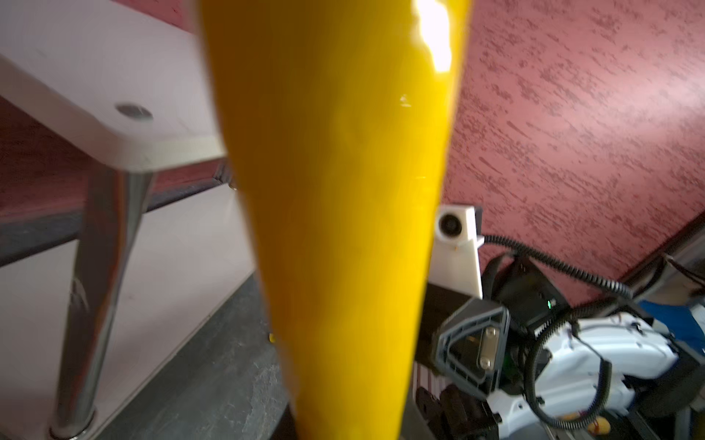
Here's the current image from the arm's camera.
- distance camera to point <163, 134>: 11 cm
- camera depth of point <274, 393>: 7 cm
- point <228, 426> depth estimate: 33 cm
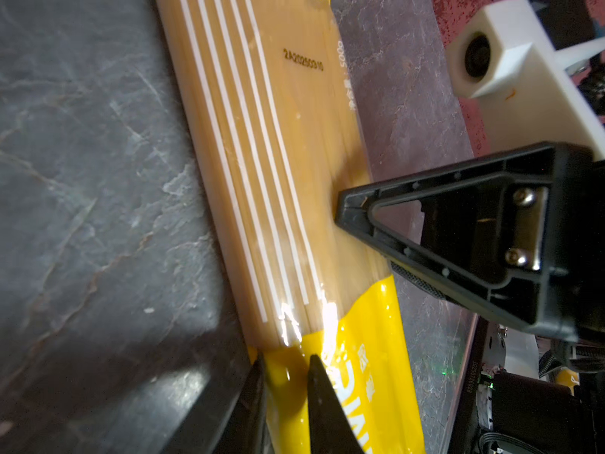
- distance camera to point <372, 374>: 12 cm
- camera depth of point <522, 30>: 12 cm
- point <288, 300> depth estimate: 9 cm
